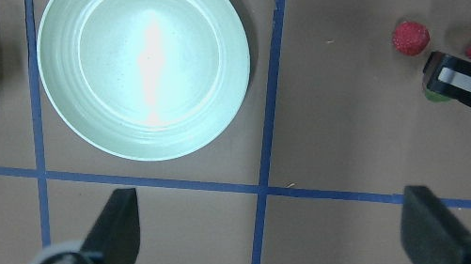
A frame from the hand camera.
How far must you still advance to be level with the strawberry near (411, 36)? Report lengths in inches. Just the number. 9.5
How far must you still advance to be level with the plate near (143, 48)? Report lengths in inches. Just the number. 10.4
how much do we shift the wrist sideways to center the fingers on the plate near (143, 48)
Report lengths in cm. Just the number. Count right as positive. -10.7
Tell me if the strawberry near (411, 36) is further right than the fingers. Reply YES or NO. YES
